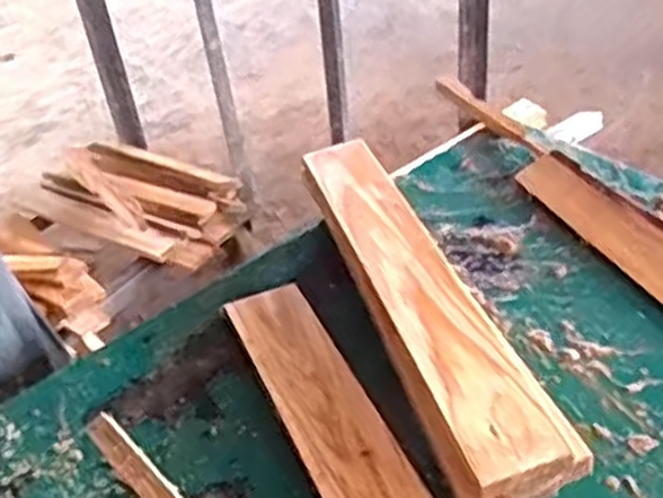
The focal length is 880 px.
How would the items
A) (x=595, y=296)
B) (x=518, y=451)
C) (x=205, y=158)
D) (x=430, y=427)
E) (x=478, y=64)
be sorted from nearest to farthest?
(x=518, y=451), (x=430, y=427), (x=595, y=296), (x=478, y=64), (x=205, y=158)

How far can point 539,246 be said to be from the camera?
90.6 cm

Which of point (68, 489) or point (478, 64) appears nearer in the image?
point (68, 489)

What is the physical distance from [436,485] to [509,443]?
0.085 m

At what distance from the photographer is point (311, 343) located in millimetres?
789

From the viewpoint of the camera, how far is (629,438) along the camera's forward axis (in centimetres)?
68.9

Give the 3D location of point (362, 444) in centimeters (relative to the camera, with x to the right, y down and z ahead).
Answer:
(2.4, 15.3, 68.4)

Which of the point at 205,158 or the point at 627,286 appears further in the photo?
the point at 205,158

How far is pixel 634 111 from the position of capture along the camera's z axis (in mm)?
2684

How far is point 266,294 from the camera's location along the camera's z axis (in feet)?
2.748

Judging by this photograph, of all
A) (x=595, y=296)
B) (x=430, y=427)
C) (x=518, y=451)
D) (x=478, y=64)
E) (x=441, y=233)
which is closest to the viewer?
(x=518, y=451)

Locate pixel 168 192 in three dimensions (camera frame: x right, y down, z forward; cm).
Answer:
(-37.8, -13.1, 205.7)

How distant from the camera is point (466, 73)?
2062mm

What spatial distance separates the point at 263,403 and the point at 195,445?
0.066 m

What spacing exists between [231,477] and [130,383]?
0.501ft

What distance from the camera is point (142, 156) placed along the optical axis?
7.139 ft

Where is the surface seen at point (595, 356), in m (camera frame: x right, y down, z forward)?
(0.234, 0.095, 0.769)

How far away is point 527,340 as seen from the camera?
2.609 ft

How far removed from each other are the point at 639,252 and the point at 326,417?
0.366 meters

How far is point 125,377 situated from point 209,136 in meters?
1.976

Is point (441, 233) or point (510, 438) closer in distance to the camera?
point (510, 438)

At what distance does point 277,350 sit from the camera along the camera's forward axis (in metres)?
0.783

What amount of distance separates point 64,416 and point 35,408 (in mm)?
33
